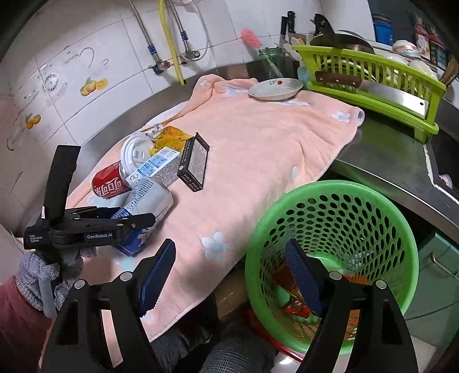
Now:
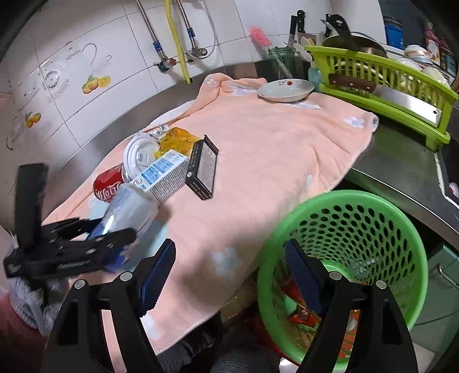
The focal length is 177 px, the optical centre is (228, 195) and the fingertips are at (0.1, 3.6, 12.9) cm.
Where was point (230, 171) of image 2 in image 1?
[220, 165]
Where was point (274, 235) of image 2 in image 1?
[261, 223]
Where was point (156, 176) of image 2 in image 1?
[151, 170]
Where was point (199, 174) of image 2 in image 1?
[190, 167]
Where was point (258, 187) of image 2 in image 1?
[246, 179]
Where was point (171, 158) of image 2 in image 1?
[165, 154]
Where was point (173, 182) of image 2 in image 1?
[167, 176]
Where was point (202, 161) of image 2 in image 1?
[194, 156]
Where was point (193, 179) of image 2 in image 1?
[184, 171]
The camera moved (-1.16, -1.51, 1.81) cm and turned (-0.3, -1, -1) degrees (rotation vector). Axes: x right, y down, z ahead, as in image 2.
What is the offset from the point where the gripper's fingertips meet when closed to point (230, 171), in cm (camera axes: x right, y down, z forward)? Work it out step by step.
Same point in image 1: (220, 165)
Lens distortion: small
Without the rotation = (220, 165) rotated by (0.3, 1, 1) degrees = (224, 164)
Parallax in y = 164 - 171 = -7 px, too small to triangulate
Estimated depth ≈ 29.1 cm
Right of the camera = (x - centre x) * depth / focal length = (230 - 228) * 29.1 / 177 = 0.3 cm
Down from the camera = (y - centre y) * depth / focal length = (171 - 195) * 29.1 / 177 = -3.9 cm
From the fingertips = (right, down, depth) - fingertips = (0.3, -3.9, 29.1) - (0.1, 3.6, 12.9) = (0.2, -7.5, 16.2) cm
If I closed now, would that point be between the fingertips? no
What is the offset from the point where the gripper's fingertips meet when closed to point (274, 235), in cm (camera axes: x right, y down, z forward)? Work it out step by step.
Same point in image 1: (261, 223)
Lens distortion: too large to triangulate
Estimated depth ≈ 23.3 cm
Right of the camera ≈ 6.3 cm
Down from the camera ≈ 5.5 cm
From the fingertips = (right, down, depth) - fingertips = (6.3, 5.5, 23.3) - (0.1, 3.6, 12.9) = (6.2, 1.9, 10.4) cm
If I closed now, would that point be between the fingertips? no
